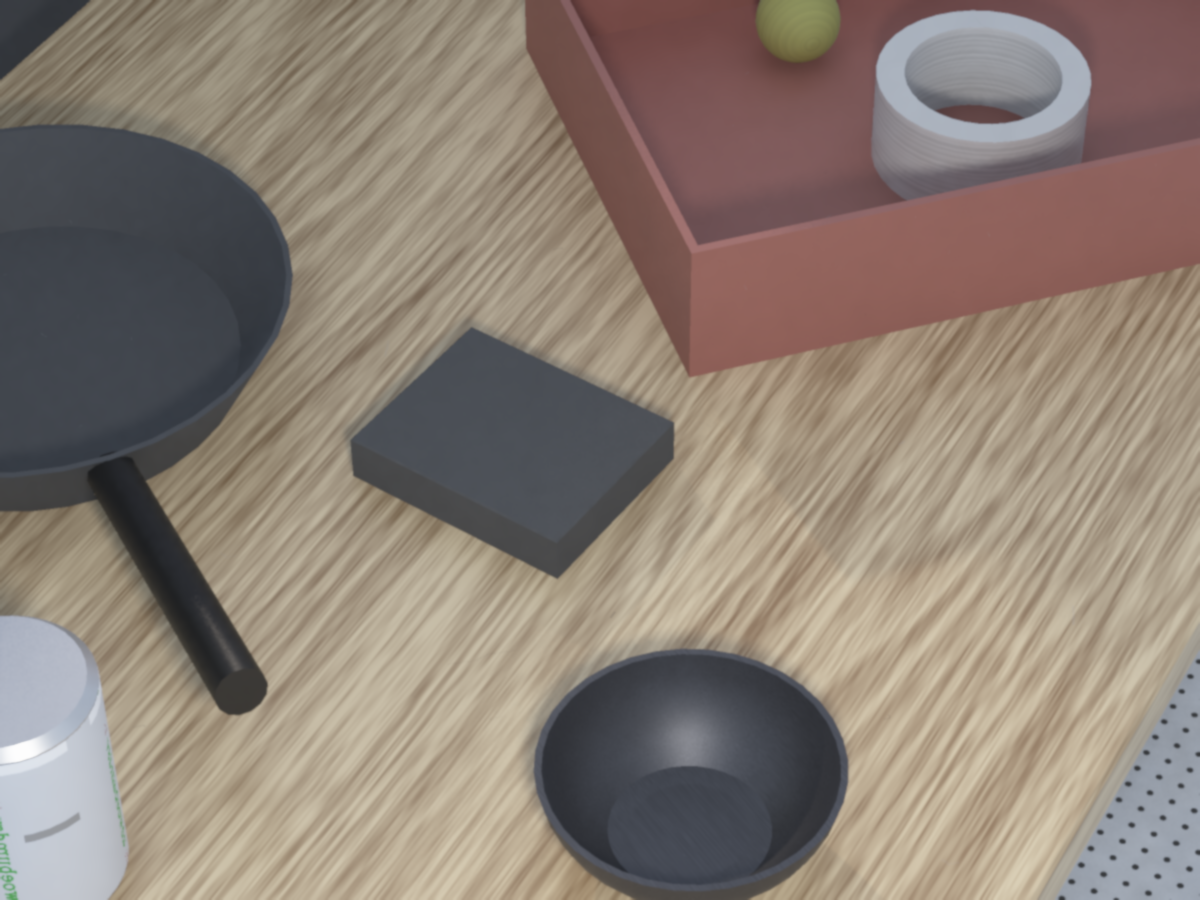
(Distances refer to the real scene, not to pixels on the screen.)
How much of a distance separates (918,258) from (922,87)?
15.5 cm

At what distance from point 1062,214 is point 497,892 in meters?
0.434

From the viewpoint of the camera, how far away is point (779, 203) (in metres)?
1.552

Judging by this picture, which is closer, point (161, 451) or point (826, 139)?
point (161, 451)

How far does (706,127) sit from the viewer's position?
5.232ft

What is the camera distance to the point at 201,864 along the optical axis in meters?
1.269

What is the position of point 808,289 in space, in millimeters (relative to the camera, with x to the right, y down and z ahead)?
(95, -73, 1454)

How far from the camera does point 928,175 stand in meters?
1.534

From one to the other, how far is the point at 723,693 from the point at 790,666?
0.057 m

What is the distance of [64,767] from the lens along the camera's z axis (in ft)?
3.889

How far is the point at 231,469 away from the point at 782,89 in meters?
0.370

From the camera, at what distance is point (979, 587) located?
54.08 inches

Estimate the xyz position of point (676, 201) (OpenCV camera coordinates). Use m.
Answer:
(0.037, -0.120, 1.554)

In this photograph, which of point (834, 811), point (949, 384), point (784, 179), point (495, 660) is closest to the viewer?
point (834, 811)

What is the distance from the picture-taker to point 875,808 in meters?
1.287

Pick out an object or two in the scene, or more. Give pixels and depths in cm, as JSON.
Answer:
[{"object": "bowl", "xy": [691, 775], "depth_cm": 129.4}]

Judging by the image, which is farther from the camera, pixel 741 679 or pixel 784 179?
pixel 784 179

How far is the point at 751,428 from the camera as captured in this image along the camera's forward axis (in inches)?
56.88
